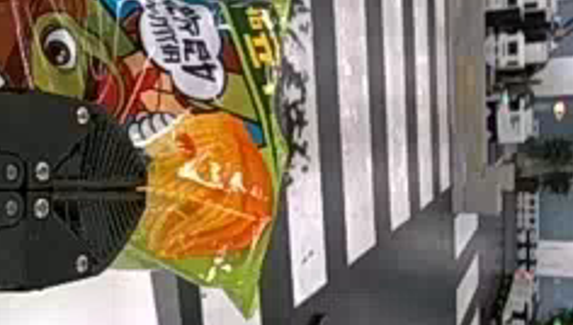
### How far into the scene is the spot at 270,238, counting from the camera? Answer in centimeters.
242.2 cm

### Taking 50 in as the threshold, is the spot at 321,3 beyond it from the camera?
yes

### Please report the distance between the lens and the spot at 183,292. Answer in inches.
72.8 in

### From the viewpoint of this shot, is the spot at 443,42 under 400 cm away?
no

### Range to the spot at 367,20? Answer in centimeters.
363.3 cm

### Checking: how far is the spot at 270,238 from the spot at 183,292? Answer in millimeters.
651 mm

